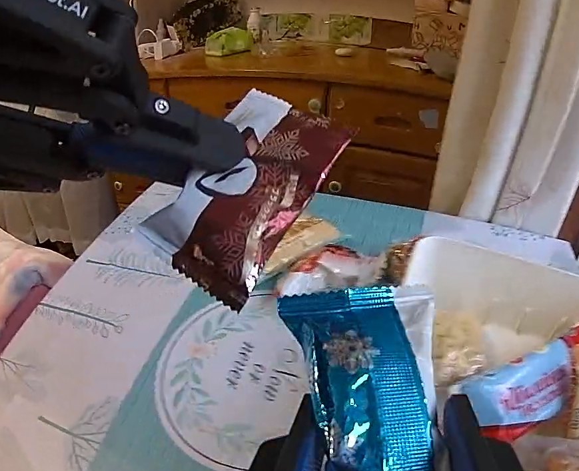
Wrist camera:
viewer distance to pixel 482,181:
48 cm
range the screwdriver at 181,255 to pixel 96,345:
not in frame
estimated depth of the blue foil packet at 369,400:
10 cm
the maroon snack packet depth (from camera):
14 cm
